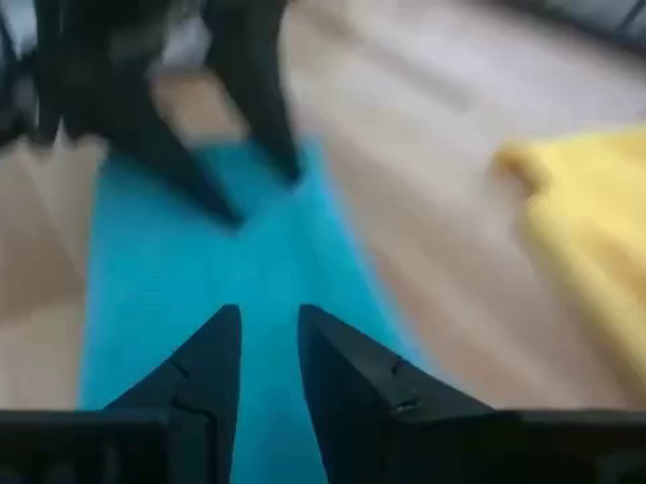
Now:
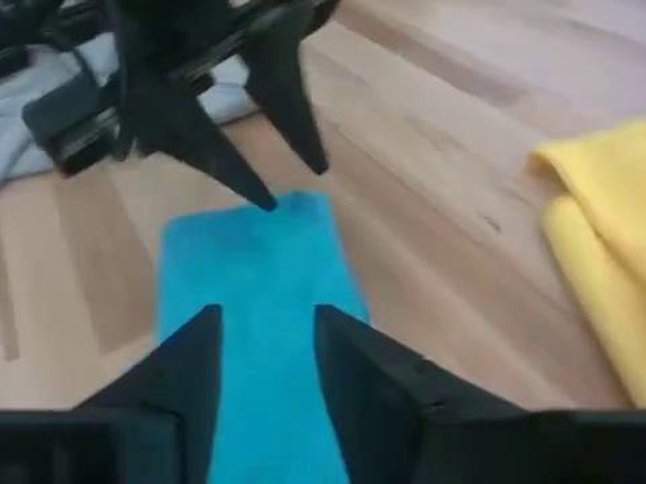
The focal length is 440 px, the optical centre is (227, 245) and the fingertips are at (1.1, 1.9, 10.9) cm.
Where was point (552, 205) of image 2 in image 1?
[533, 201]
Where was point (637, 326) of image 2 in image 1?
[639, 318]
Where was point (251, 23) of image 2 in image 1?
out of view
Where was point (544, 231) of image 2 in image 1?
[527, 225]
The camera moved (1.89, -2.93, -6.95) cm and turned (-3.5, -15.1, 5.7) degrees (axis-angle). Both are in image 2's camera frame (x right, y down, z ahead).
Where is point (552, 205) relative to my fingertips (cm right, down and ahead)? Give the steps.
In image 1: (533, 201)
Lens distortion: small
Without the rotation = (533, 201) rotated by (3.5, 15.1, -5.7) degrees = (745, 112)
Parallax in x = 745 - 552 = 193 px
Pixels from centre = 745 - 227 = 518 px
Depth = (focal length · move right - pixels from centre · move ahead) / parallax = (440 · 1.89 - 518 · (-6.95)) / 193 = (831.6 - (-3600.1)) / 193 = 4431.7 / 193 = 23.0 cm
Right of the camera ≈ 17.2 cm
Down from the camera ≈ -2.1 cm
From the fingertips = (right, down, depth) - fingertips = (17.2, -2.1, 23.0) - (1.1, 1.9, 10.9) = (16.1, -4.0, 12.1) cm
Between the fingers? no
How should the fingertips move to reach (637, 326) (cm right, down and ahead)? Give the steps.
In image 1: (639, 318)
Lens distortion: small
Without the rotation = (639, 318) rotated by (3.5, 15.1, -5.7) degrees = (939, 249)
Parallax in x = 939 - 637 = 302 px
Pixels from centre = 939 - 227 = 712 px
Depth = (focal length · move right - pixels from centre · move ahead) / parallax = (440 · 1.89 - 712 · (-6.95)) / 302 = (831.6 - (-4948.4)) / 302 = 5780 / 302 = 19.1 cm
Right of the camera ≈ 18.0 cm
Down from the camera ≈ 3.6 cm
From the fingertips = (right, down, depth) - fingertips = (18.0, 3.6, 19.1) - (1.1, 1.9, 10.9) = (16.9, 1.7, 8.2) cm
Between the fingers? no
